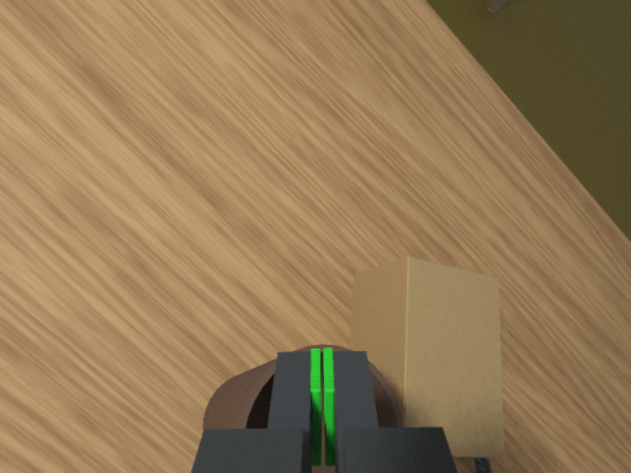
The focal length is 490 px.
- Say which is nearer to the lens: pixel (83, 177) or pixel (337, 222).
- Of pixel (337, 222) and pixel (83, 177), the one nearer the lens is pixel (83, 177).
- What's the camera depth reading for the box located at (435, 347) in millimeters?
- The distance from the camera to the box located at (435, 347) is 260 mm.
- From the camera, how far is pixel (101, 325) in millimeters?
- The z-distance from the camera to pixel (101, 325) is 244 mm.
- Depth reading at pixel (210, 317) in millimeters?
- Along the camera's viewing axis, pixel (210, 317) is 269 mm out.
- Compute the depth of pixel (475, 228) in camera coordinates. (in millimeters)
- The camera sees pixel (475, 228) at a depth of 376 mm.
